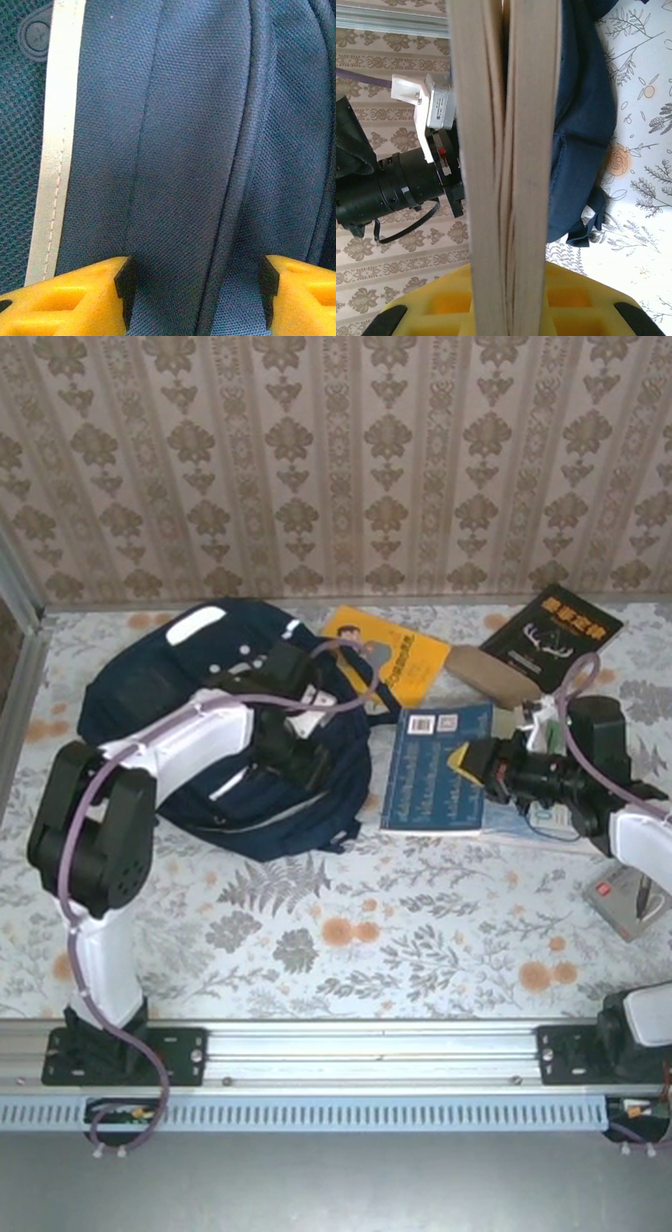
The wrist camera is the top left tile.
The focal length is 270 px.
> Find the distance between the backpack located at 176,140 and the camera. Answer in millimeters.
From the lens, the backpack located at 176,140 is about 89 millimeters away.
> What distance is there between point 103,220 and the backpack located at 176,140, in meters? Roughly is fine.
The distance from point 103,220 to the backpack located at 176,140 is 0.04 meters.
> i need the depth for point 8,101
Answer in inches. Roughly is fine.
The range from the camera to point 8,101 is 4 inches.
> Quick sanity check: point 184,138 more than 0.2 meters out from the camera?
nope
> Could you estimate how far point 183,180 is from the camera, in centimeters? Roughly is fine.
In this image, the depth of point 183,180 is roughly 9 centimeters.
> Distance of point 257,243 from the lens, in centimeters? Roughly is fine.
The estimated depth of point 257,243 from the camera is 10 centimeters.
